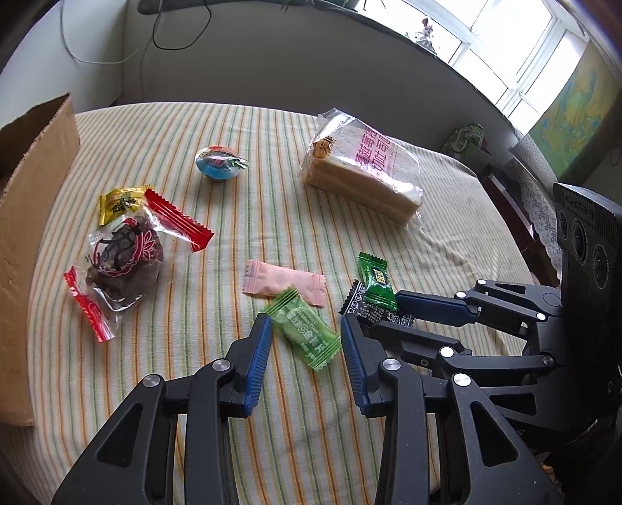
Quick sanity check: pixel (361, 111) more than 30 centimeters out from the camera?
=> yes
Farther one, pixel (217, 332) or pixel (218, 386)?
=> pixel (217, 332)
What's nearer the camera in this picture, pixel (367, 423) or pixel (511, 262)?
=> pixel (367, 423)
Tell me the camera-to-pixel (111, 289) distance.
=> 8.9 centimeters
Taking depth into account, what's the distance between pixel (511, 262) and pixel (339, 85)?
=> 59.5 centimeters
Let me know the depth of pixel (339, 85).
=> 53.1 centimeters
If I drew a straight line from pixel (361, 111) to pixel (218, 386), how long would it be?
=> 75.6 centimeters
